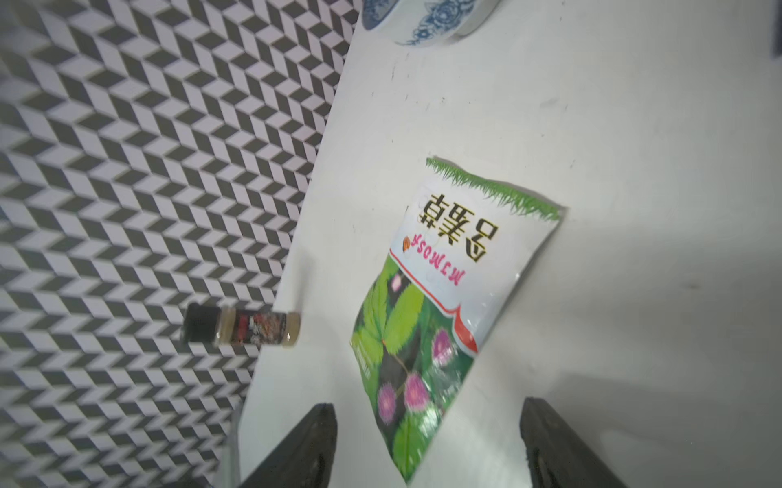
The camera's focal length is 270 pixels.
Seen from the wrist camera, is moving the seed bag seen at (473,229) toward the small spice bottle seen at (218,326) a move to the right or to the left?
left
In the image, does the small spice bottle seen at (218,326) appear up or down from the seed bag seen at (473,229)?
down
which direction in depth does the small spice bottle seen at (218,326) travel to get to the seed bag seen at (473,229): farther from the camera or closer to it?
closer
